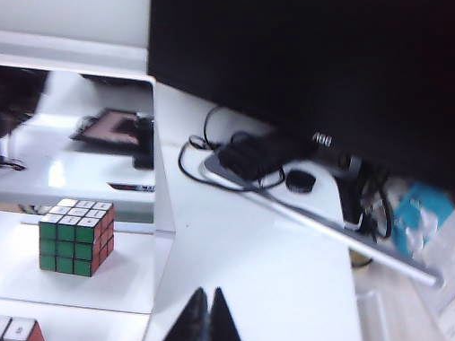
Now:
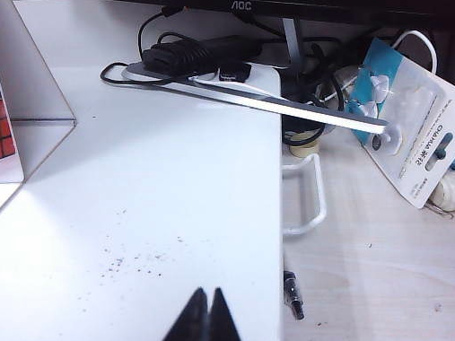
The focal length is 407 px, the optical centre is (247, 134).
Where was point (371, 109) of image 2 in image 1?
[418, 238]
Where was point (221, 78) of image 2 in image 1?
[288, 187]
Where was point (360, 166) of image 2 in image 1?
[403, 290]
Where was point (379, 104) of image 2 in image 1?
[425, 237]
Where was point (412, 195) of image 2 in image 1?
[448, 334]
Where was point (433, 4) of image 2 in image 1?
out of view
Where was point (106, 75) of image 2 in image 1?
[184, 164]
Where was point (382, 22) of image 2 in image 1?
[446, 192]
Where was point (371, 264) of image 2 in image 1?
out of view
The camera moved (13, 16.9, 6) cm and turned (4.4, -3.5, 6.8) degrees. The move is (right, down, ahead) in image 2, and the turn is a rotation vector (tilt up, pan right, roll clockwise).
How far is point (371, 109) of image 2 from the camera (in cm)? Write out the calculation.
Same point in image 1: (418, 238)
Lens distortion: small
Corrected for the turn = (418, 238) rotated by (-4.4, 3.5, -6.8) degrees = (466, 252)
Parallax in y = 252 - 109 = 143 px
Pixels from centre = 252 - 134 = 118 px
Depth = (focal length * move down - pixels from centre * move ahead) / parallax = (407 * 16.9 - 118 * 6) / 143 = (6878.3 - 708) / 143 = 6170.3 / 143 = 43.1 cm
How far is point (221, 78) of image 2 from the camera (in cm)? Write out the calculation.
Same point in image 1: (288, 187)
Lens distortion: small
Corrected for the turn = (288, 187) rotated by (-4.4, 3.5, -6.8) degrees = (322, 213)
Parallax in y = 213 - 78 = 135 px
Pixels from centre = 213 - 134 = 79 px
Depth = (focal length * move down - pixels from centre * move ahead) / parallax = (407 * 16.9 - 79 * 6) / 135 = (6878.3 - 474) / 135 = 6404.3 / 135 = 47.4 cm
